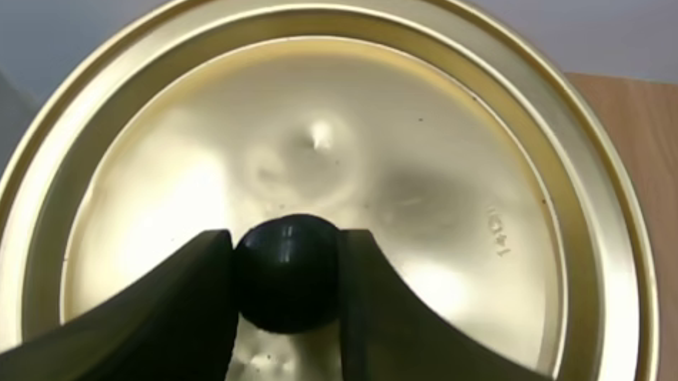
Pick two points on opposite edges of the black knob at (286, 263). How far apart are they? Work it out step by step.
True size ≈ 2.5 cm
Endpoints: (286, 216), (286, 333)
Apparent size = 333 − 216 = 117 px
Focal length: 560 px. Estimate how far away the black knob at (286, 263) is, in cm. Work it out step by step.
Depth = focal length × true size ÷ apparent size = 560 × 2.5 ÷ 117 = 12.0 cm
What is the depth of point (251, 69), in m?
0.155
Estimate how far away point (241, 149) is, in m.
0.149
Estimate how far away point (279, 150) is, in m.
0.149
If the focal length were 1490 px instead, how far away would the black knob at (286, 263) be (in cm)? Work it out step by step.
Depth = focal length × true size ÷ apparent size = 1490 × 2.5 ÷ 117 = 31.8 cm
